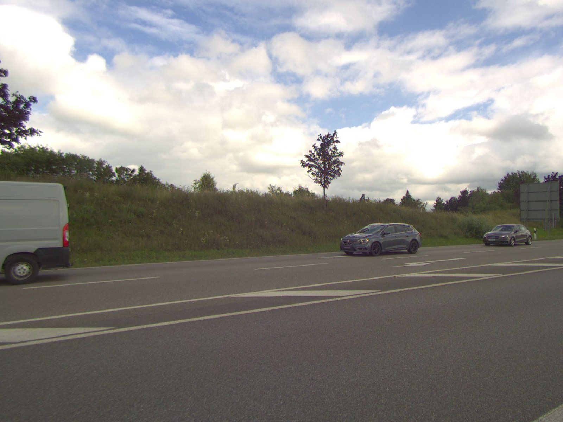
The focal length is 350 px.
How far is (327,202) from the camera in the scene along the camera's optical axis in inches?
1054

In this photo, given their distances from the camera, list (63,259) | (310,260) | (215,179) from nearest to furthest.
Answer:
(63,259) → (310,260) → (215,179)

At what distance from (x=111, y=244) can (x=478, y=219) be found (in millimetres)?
31245

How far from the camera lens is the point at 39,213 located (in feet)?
27.7

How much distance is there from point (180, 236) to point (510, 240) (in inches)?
834

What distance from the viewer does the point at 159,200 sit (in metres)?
20.0

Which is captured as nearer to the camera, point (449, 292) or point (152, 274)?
point (449, 292)

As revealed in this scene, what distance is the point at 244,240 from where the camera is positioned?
63.6 feet

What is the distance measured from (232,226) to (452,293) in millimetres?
14579

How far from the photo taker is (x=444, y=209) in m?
35.5

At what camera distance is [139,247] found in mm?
16181

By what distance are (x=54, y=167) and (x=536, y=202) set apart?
47910mm

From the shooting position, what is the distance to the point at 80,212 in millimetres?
8953

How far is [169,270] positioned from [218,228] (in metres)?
9.62

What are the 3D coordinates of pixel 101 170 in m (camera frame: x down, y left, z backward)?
(-2.62, 11.92, -22.69)

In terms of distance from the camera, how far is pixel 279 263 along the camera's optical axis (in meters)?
11.6

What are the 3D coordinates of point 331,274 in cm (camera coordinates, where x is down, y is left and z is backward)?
(162, -131, -920)

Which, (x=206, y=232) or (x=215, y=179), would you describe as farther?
(x=215, y=179)

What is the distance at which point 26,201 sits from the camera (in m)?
8.33

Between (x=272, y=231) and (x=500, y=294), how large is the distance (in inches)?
581

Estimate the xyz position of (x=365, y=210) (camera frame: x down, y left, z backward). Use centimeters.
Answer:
(-1, -680, -2826)

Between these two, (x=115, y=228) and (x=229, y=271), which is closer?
(x=229, y=271)

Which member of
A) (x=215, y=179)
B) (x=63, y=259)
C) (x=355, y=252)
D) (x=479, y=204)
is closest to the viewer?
(x=63, y=259)
